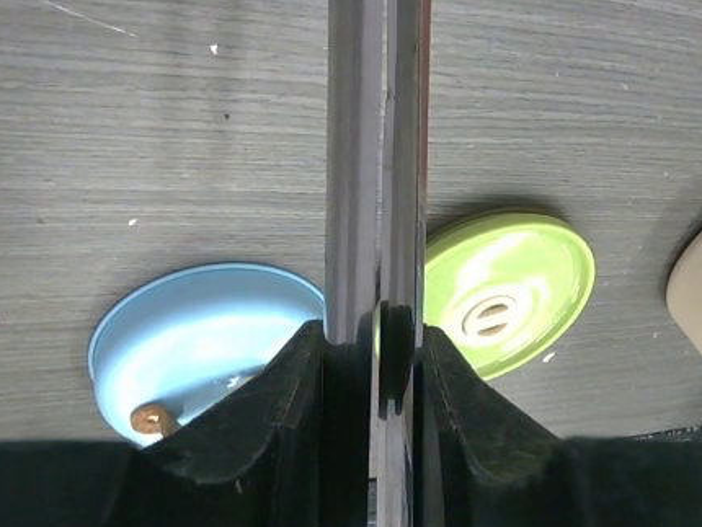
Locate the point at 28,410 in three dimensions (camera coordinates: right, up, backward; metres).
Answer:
(-0.144, -0.066, -0.290)

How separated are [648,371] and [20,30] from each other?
1.377ft

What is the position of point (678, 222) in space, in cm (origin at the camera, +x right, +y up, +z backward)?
(17.3, 2.2, -33.0)

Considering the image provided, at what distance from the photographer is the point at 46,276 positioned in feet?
0.795

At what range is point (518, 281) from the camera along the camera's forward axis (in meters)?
0.306

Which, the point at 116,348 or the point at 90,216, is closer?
the point at 90,216

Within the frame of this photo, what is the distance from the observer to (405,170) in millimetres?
114

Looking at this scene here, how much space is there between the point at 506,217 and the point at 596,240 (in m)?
0.075

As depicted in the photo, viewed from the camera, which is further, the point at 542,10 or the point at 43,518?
the point at 542,10

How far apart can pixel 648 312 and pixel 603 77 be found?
0.619ft

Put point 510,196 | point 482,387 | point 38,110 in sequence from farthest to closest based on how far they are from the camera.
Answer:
point 510,196 > point 38,110 > point 482,387

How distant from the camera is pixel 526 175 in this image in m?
0.275

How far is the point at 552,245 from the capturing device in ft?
0.952

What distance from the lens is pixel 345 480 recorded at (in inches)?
4.53

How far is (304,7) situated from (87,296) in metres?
0.140

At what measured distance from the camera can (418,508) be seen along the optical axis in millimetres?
119

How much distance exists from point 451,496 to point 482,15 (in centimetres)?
18.4

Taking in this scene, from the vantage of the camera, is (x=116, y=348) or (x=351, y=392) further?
(x=116, y=348)

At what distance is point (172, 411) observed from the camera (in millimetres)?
276

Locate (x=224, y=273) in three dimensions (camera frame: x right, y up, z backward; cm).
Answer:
(-5.0, -0.4, -25.9)

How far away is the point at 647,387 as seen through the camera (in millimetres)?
456

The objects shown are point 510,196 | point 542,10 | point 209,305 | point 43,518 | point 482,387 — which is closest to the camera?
point 43,518
